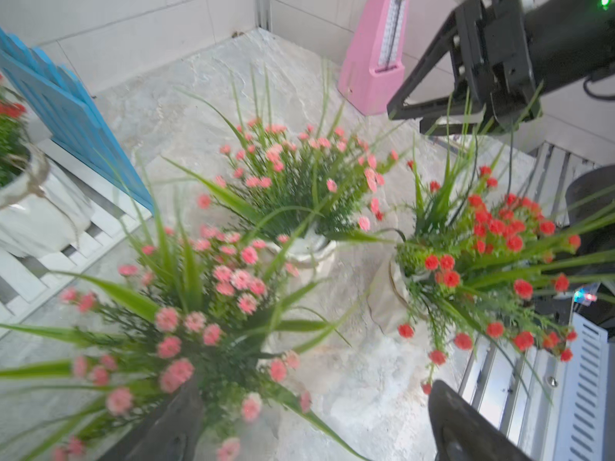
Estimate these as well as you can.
hand lateral shift for the white ribbed pot @ (32, 216) (cm; use signs: + is left) ... +28.4
